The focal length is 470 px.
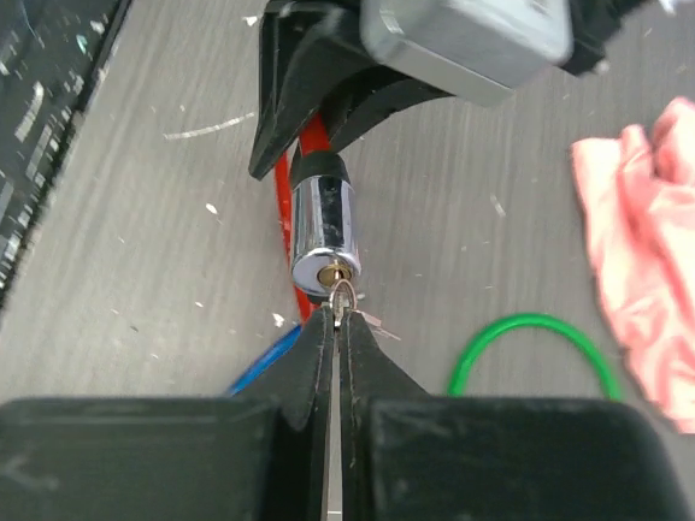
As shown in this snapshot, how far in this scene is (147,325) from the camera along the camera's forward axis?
35.6 cm

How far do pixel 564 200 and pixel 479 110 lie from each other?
12.8 centimetres

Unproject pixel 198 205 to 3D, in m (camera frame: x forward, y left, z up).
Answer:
(0.387, 0.122, 0.045)

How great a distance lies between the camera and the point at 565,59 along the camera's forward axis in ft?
0.376

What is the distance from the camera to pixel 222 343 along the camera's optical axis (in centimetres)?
36.7

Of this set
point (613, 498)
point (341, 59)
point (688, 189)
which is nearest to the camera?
point (613, 498)

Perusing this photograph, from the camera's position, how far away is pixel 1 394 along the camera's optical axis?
0.321m

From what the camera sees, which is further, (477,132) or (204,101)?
(477,132)

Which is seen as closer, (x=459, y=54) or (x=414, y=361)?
(x=459, y=54)

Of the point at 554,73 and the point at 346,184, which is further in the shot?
the point at 554,73

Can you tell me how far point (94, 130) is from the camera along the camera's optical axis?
0.378m

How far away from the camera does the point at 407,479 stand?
31 millimetres

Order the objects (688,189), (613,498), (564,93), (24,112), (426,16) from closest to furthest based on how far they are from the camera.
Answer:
(613,498) < (426,16) < (24,112) < (688,189) < (564,93)

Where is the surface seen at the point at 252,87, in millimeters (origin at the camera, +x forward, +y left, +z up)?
(424, 85, 155)

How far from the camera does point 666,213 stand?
44.1cm

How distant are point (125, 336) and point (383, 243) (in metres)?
0.223

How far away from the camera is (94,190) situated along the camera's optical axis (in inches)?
14.48

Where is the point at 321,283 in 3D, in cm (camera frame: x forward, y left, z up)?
(15.8, 0.9, -0.8)

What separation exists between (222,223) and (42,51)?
20.1 cm

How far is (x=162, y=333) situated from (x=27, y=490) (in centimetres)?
35.1

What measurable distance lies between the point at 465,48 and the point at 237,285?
0.309 m

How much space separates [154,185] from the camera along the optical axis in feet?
1.250

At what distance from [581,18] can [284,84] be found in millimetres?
109
